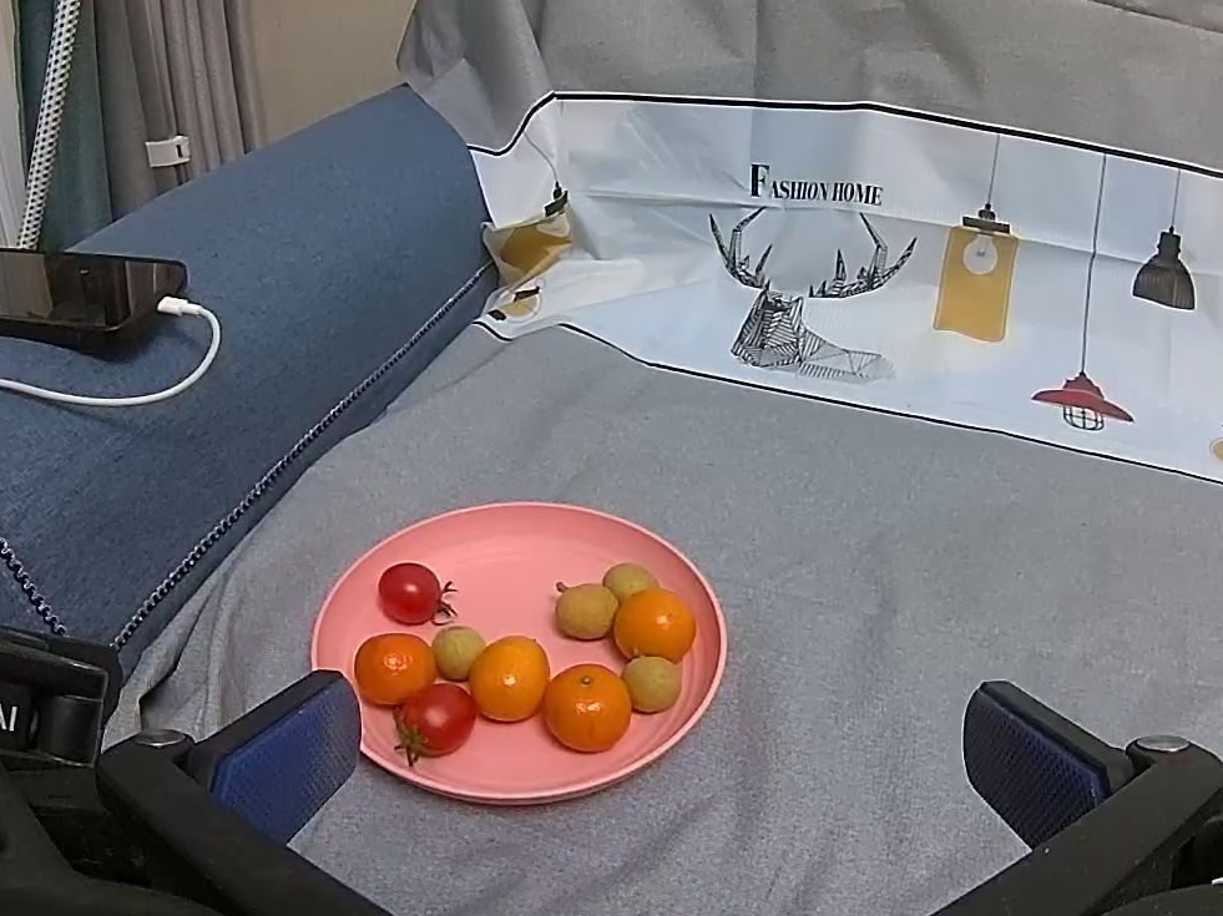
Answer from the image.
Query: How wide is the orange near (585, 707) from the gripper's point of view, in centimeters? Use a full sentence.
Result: The orange near (585, 707) is roughly 3.9 centimeters across.
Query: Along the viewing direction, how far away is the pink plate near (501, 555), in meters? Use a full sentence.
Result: From where the picture was taken, the pink plate near (501, 555) is about 0.502 meters away.
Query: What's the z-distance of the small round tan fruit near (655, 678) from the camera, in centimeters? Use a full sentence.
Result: The small round tan fruit near (655, 678) appears at a camera distance of 41.6 centimeters.
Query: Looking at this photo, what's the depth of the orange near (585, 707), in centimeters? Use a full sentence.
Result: Relative to the camera, the orange near (585, 707) sits at a depth of 39.2 centimeters.
